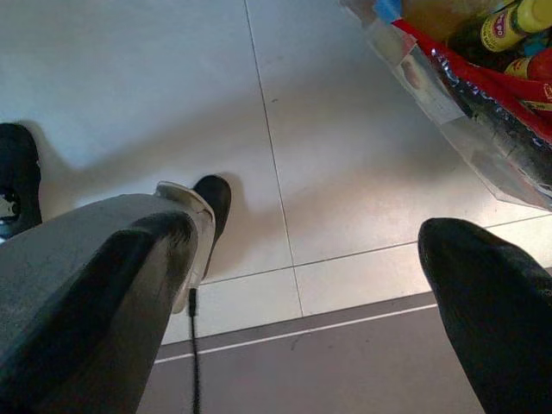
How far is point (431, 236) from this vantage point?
94 millimetres

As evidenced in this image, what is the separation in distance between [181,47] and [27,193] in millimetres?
352

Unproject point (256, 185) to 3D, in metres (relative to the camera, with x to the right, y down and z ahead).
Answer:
(-0.035, -0.031, 0.628)

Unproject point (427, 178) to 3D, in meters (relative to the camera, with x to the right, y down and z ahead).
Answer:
(0.278, -0.046, 0.642)

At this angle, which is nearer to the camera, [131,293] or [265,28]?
[131,293]

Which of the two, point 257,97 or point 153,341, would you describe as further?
point 257,97

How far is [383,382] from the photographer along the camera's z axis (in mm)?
623

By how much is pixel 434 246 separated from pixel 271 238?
0.56 meters

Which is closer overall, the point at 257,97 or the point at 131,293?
the point at 131,293

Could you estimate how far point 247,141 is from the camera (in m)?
0.61

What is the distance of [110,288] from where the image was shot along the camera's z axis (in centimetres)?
6.2

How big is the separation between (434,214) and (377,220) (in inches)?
4.25

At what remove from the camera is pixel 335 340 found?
0.67 metres

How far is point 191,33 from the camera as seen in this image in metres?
0.57

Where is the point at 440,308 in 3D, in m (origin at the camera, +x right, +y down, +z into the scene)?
(0.044, 0.028, 0.093)

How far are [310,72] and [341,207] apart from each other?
24.3cm

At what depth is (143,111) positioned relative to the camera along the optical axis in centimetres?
58.9

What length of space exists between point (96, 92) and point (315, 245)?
1.517 ft

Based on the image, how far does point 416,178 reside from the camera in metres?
0.64

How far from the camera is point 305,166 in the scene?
0.63m

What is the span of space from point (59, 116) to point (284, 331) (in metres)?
0.56
